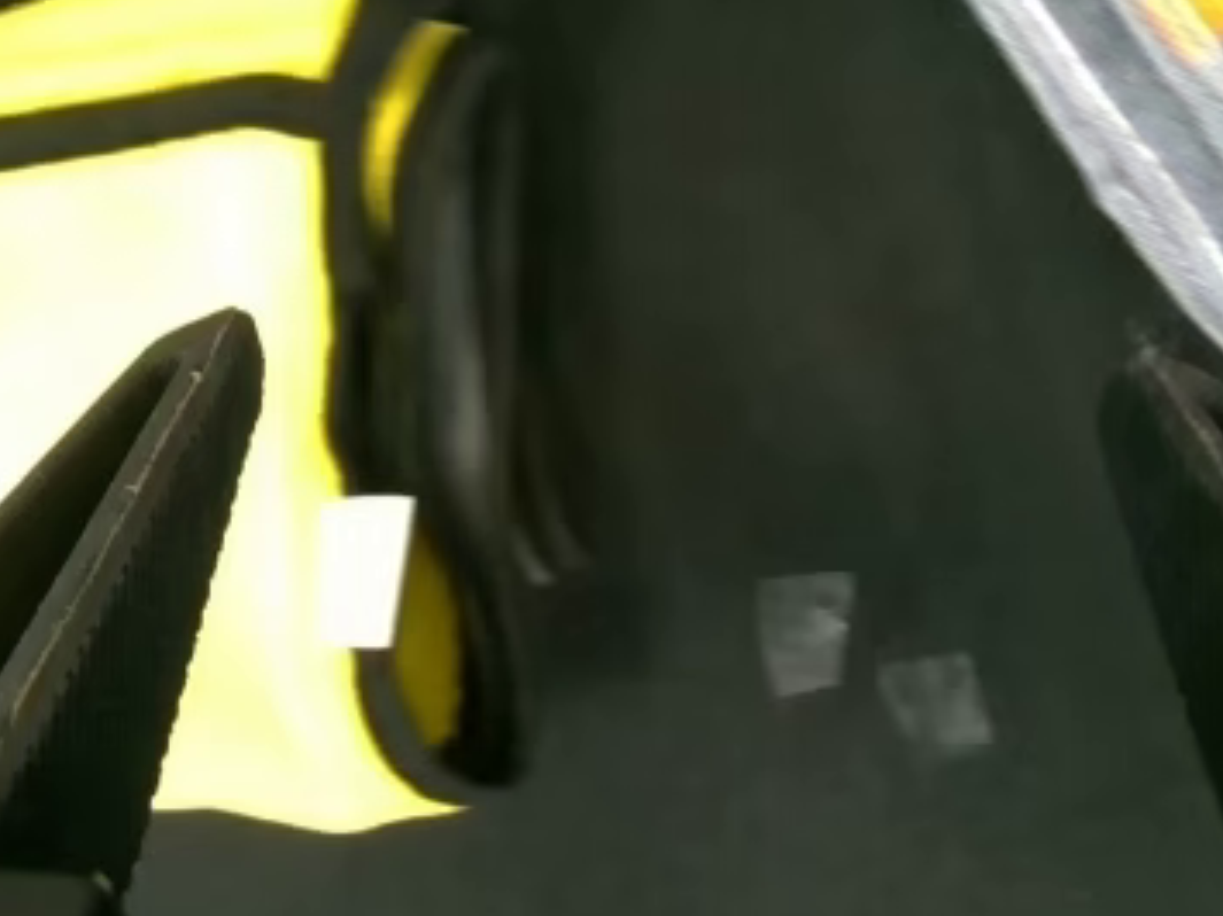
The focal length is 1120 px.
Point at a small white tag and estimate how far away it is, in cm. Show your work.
Location: (363, 538)
Opposite edges: (356, 649), (366, 497)
Size in pixels = sqrt((366 - 356)**2 + (649 - 497)**2) = 152 px
Physical size ~ 2.3 cm
Distance from the camera = focal length * physical size / size in pixels = 1120 * 2.3 / 152 = 16.9 cm
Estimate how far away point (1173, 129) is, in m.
0.217
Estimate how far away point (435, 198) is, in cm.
19.1
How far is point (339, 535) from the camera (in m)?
0.174
